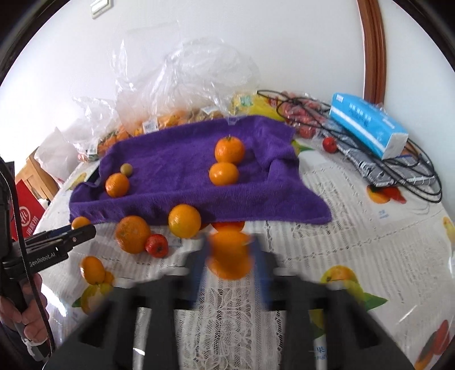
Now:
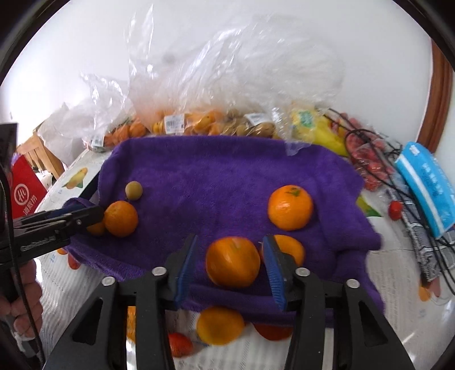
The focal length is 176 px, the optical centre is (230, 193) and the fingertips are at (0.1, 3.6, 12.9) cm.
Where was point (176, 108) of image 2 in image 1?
[150, 114]
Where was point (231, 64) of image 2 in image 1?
[183, 74]
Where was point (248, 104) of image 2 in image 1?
[202, 100]
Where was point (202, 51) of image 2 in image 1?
[162, 69]
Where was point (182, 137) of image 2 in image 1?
[157, 131]
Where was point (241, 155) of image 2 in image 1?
[200, 135]
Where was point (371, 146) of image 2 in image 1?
[301, 106]
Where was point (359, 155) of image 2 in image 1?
[291, 115]
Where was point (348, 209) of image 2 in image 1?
[269, 141]
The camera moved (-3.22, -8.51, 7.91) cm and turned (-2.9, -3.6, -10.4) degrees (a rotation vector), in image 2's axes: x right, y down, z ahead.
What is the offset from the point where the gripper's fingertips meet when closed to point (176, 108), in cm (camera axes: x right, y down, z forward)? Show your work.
Same point in image 1: (150, 114)
Lens distortion: too large to triangulate
Estimated depth: about 28.3 cm
Right of the camera: about -9.9 cm
Down from the camera: about -15.5 cm
From the fingertips = (right, down, depth) - fingertips = (-9.9, -15.5, 28.3) - (0.1, 3.6, 12.9) = (-10.0, -19.1, 15.4) cm
Between the fingers? no
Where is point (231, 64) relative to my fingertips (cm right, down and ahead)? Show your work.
Same point in image 1: (183, 74)
Lens distortion: too large to triangulate
Estimated depth: about 19.0 cm
Right of the camera: about 0.2 cm
Down from the camera: about -17.4 cm
From the fingertips = (right, down, depth) - fingertips = (0.2, -17.4, 19.0) - (0.1, 3.6, 12.9) = (0.1, -21.0, 6.1) cm
Between the fingers? no
